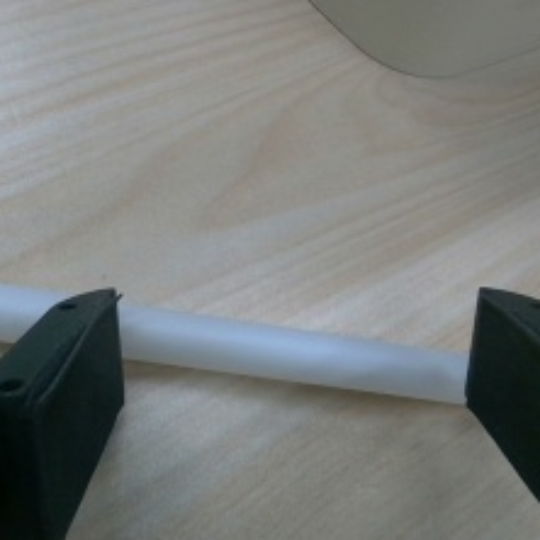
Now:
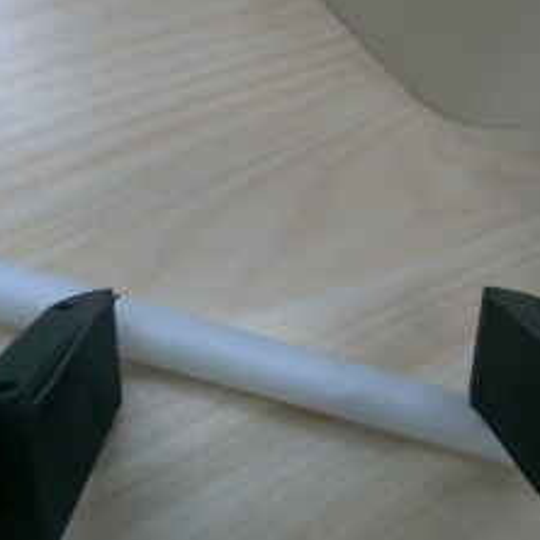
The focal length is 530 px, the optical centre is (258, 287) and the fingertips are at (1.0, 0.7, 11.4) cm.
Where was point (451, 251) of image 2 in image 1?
[395, 180]
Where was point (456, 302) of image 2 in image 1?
[401, 224]
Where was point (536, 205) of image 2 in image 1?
[470, 143]
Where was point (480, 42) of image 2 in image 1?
out of view
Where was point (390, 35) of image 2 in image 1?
out of view
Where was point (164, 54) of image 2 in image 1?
[126, 11]
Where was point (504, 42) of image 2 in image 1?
out of view
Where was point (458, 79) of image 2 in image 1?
[398, 30]
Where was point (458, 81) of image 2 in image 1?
[398, 33]
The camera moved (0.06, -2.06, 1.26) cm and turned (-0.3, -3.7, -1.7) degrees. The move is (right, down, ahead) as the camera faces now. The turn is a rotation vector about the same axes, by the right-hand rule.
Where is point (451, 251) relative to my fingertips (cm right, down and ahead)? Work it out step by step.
In image 1: (395, 180)
Lens distortion: small
With the camera's turn undone = (395, 180) rotated by (0.3, 3.7, 1.7) degrees = (436, 180)
Shift in y = 180 - 251 = -71 px
Pixels from centre = 180 - 287 = -107 px
Depth = (focal length * move down - pixels from centre * move ahead) / shift = (530 * (-2.06) - (-107) * 1.26) / (-71) = (-1091.8 - (-134.82)) / (-71) = -956.98 / (-71) = 13.5 cm
Right of the camera = (x - centre x) * depth / focal length = (451 - 258) * 13.5 / 530 = 4.9 cm
Down from the camera = (y - centre y) * depth / focal length = (251 - 287) * 13.5 / 530 = -0.9 cm
Offset = (right, down, depth) - fingertips = (4.9, -0.9, 13.5) - (1.0, 0.7, 11.4) = (3.9, -1.6, 2.1) cm
If I closed now, would that point be between the fingertips? no
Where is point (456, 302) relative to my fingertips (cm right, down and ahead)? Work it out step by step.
In image 1: (401, 224)
Lens distortion: small
With the camera's turn undone = (401, 224) rotated by (0.3, 3.7, 1.7) degrees = (440, 225)
Shift in y = 225 - 302 = -77 px
Pixels from centre = 225 - 287 = -62 px
Depth = (focal length * move down - pixels from centre * move ahead) / shift = (530 * (-2.06) - (-62) * 1.26) / (-77) = (-1091.8 - (-78.12)) / (-77) = -1013.68 / (-77) = 13.2 cm
Right of the camera = (x - centre x) * depth / focal length = (456 - 258) * 13.2 / 530 = 4.9 cm
Down from the camera = (y - centre y) * depth / focal length = (302 - 287) * 13.2 / 530 = 0.4 cm
Offset = (right, down, depth) - fingertips = (4.9, 0.4, 13.2) - (1.0, 0.7, 11.4) = (3.9, -0.3, 1.8) cm
If I closed now, would that point be between the fingertips? no
